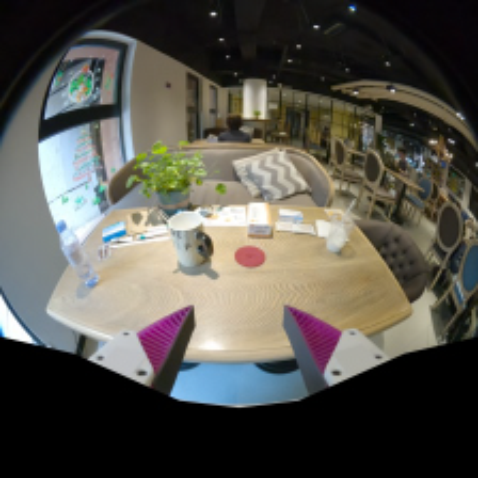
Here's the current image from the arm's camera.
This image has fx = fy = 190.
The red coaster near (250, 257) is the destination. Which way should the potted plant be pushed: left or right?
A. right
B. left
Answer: A
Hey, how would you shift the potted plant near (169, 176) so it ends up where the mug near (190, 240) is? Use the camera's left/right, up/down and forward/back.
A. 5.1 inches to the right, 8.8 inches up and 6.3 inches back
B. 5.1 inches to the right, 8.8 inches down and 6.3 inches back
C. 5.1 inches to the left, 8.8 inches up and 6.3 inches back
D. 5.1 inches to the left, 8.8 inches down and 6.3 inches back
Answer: B
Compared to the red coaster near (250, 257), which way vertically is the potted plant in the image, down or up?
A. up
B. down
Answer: A
